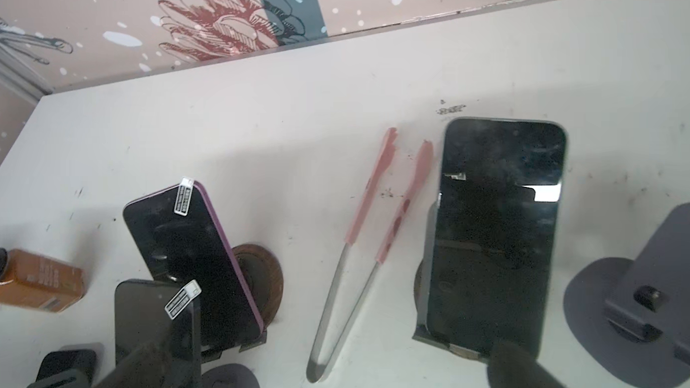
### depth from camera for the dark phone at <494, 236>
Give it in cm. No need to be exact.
Around 22 centimeters.

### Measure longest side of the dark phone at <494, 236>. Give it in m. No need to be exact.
Probably 0.15 meters.

